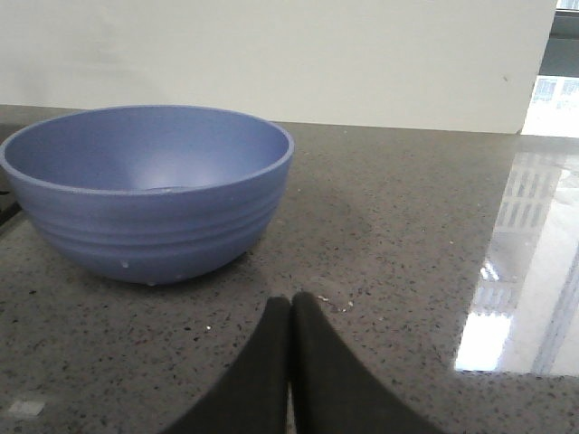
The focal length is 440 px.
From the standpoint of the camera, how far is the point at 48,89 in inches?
21.89

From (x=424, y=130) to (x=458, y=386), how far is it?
1.362 ft

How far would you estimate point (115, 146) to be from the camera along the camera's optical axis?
299 millimetres

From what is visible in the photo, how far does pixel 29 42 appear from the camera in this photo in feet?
1.743

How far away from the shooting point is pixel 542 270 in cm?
28.6

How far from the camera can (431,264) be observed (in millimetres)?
283

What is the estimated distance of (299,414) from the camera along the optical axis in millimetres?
88

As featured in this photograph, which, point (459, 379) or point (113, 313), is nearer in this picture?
point (459, 379)

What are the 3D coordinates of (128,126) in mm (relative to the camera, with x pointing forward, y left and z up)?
(301, 111, 55)

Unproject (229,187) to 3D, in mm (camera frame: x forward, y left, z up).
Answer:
(194, 28, 9)

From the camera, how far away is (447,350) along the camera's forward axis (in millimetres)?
216

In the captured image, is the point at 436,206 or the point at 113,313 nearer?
the point at 113,313

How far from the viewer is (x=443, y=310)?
24.3 centimetres

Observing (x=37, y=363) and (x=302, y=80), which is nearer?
(x=37, y=363)

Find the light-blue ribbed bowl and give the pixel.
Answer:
(149, 190)

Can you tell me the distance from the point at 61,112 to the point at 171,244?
0.435 m

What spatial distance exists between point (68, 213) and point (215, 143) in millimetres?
140

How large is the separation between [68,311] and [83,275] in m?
0.032
